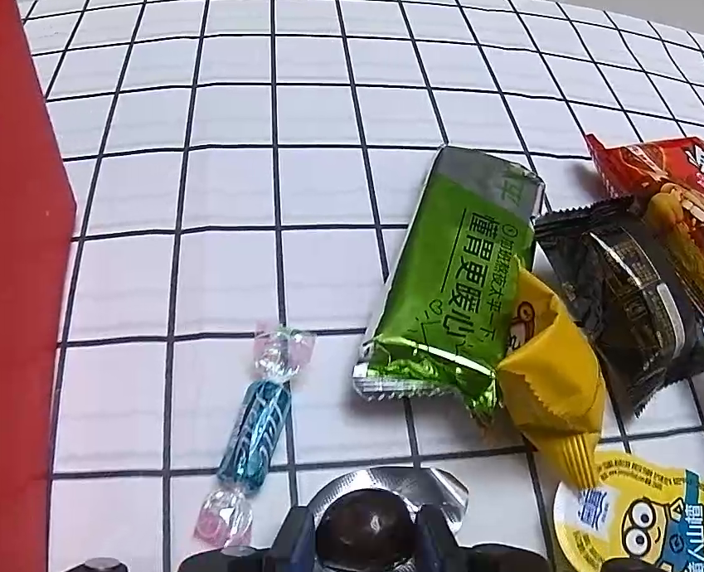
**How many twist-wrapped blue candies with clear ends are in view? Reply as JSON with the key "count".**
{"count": 1}

**Please verify whether the lens is less than 40 centimetres from the foil wrapper near x=404, y=486.**
yes

**Report the depth value at the foil-cupped chocolate near x=366, y=535. Report lengths in cm. Round it. Write numbers in words.**
fourteen centimetres

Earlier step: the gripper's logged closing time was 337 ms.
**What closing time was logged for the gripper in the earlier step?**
337 ms

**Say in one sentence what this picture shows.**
Several wrapped snacks and sweets lie on a white surface with a dark grid pattern, seen from just above a gripper.

**So how far away from us is the surface at x=667, y=288 in this picture (cm)? Round it. Write numbers in words.**
twenty centimetres

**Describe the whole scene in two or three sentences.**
A white surface with dark grid lines holds an assortment of packaged snacks, mostly gathered on the right, including green, black, yellow and red packets. A twist-wrapped blue candy with clear ends lies apart from them, and a dark round item sits between the gripper's fingers with silver foil behind it. A plain red object stands along the left edge.

